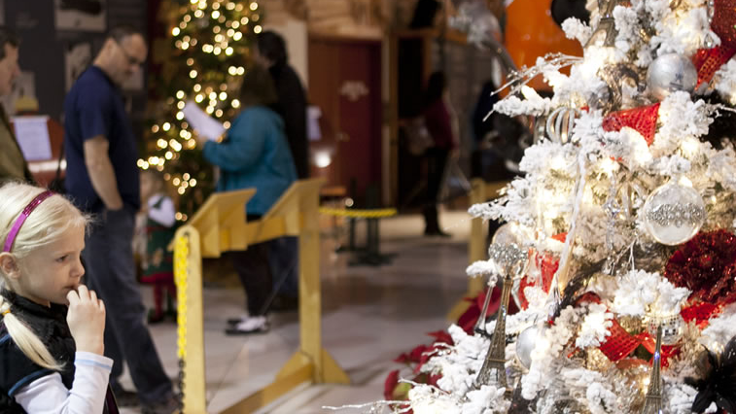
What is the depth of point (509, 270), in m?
2.605
